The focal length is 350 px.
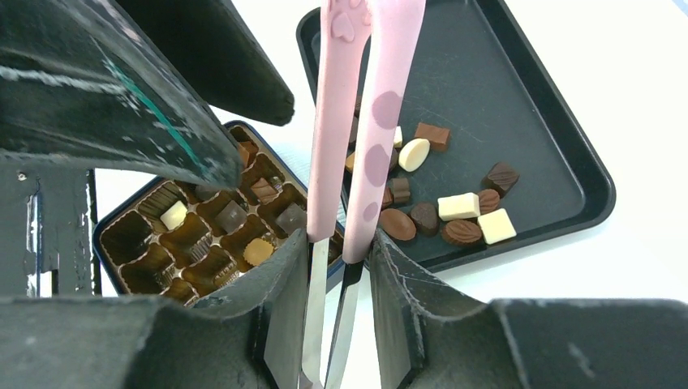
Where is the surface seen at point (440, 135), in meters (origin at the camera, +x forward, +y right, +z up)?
(0.359, 0.100, 0.062)

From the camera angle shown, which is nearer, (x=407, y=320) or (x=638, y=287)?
(x=407, y=320)

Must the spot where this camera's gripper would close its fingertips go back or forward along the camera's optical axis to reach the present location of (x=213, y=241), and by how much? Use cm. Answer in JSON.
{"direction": "forward", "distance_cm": 17.2}

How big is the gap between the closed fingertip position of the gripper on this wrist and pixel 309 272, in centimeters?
2.4

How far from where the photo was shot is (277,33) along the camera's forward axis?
17.91 inches

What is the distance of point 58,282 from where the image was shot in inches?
14.66

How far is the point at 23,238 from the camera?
394mm

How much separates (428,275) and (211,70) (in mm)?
111

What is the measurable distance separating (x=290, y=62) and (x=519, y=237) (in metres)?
0.326

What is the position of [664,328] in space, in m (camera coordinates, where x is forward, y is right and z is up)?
(0.032, 0.030, -0.012)

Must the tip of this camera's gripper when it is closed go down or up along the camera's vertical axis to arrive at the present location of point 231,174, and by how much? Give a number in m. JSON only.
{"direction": "up", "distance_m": 0.023}

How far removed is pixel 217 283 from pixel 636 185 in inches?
16.31

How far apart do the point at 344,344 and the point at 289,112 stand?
10.9 cm

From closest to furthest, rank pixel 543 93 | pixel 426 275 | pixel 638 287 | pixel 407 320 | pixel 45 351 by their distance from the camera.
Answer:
1. pixel 45 351
2. pixel 407 320
3. pixel 426 275
4. pixel 638 287
5. pixel 543 93

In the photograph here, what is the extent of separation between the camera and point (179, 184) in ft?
1.138

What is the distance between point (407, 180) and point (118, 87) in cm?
27.8

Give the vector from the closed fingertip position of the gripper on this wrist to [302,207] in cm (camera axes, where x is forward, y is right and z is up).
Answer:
(19.1, -3.7, 0.6)

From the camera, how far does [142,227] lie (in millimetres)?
354

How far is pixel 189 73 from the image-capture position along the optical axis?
13.8 centimetres

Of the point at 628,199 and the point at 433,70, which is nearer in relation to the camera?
the point at 628,199

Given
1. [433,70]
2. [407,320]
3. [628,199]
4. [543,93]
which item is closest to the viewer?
[407,320]

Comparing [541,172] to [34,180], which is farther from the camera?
[34,180]

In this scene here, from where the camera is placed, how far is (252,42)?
0.424 ft

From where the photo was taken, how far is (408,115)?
38.7 cm

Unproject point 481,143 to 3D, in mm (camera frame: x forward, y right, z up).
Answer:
(366, 146, 55)

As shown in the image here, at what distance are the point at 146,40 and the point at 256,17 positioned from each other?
1.438ft

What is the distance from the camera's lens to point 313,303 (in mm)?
140
